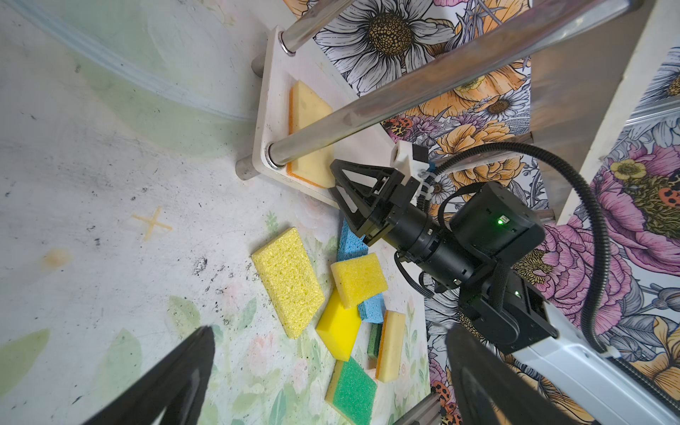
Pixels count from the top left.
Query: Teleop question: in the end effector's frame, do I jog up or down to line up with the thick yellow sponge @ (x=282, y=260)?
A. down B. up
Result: A.
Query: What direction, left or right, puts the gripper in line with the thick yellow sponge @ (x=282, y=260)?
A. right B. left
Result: B.
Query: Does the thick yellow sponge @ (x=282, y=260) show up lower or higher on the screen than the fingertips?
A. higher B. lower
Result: A.
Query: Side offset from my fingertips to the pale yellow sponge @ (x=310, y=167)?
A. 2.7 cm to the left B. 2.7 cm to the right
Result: A.
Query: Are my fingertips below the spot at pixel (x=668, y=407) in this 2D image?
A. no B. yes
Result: A.
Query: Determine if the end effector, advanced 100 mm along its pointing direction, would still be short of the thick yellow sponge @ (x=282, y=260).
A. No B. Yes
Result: B.
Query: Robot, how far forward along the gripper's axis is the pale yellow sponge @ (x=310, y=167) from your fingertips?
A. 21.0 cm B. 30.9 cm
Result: A.
